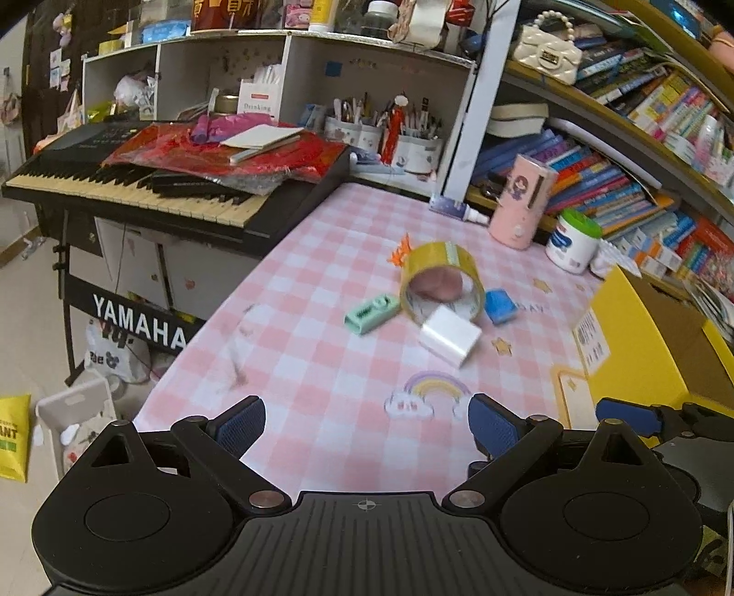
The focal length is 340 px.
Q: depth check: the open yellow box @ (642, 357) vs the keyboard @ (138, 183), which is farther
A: the keyboard
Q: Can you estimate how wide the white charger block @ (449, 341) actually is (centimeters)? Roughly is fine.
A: 5 cm
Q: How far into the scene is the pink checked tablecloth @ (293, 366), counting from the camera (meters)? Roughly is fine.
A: 0.29 m
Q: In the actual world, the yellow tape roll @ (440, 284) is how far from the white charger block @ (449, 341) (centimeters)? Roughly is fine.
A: 8 cm
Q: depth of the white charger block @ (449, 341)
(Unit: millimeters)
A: 318 mm
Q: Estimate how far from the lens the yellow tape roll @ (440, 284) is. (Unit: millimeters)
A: 377 mm
